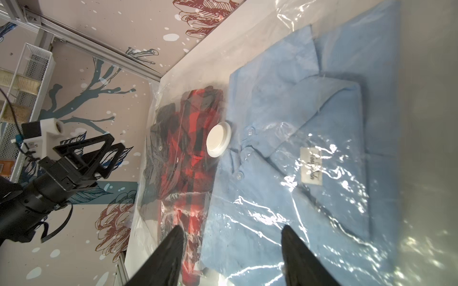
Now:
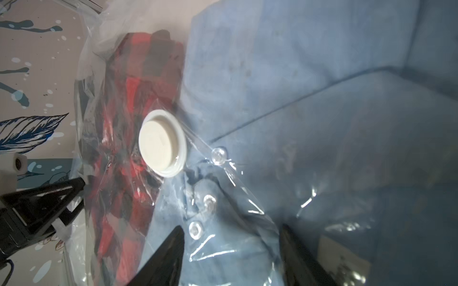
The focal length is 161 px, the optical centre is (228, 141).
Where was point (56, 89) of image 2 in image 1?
[128, 129]
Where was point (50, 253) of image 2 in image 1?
[109, 264]
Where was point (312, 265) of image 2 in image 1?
on the gripper
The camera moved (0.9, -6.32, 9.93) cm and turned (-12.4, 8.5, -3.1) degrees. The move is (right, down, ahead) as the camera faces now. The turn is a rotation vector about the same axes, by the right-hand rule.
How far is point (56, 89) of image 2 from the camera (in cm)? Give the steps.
Match in image 1: (128, 129)
Lens distortion: small
With the camera's turn undone = (128, 129) rotated by (12.4, -8.5, 3.1) degrees = (87, 82)
Disparity in x = 87 - 56 = 31 px
Pixels from centre = 87 - 228 = -141 px
Depth = (focal length · move right - pixels from centre · move ahead) / disparity = (161 · 0.9 - (-141) · 9.93) / 31 = (144.9 - (-1400.13)) / 31 = 1545.03 / 31 = 49.8 cm
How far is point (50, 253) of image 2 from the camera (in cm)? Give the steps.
Match in image 1: (109, 264)
Lens distortion: small, but non-square pixels can throw off triangulation
Estimated depth ≈ 54.8 cm
